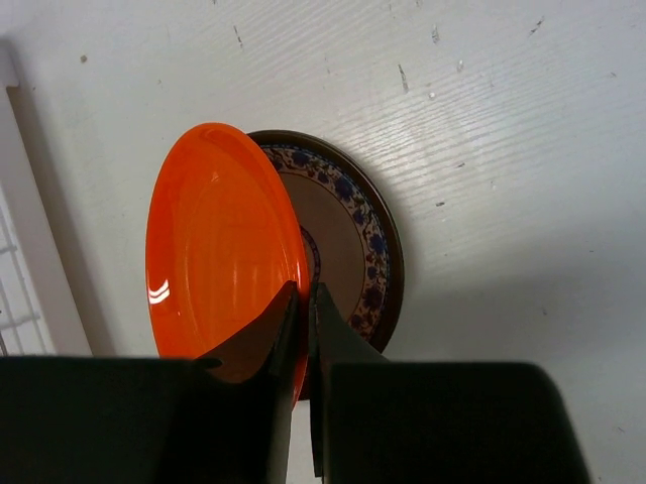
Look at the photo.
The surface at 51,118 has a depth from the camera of 29.3 centimeters.
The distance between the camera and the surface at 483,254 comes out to 20.0 centimeters.
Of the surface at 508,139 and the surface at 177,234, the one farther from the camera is the surface at 177,234.
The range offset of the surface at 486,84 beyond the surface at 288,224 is 4.5 centimeters.
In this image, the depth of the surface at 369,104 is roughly 21.1 centimeters.
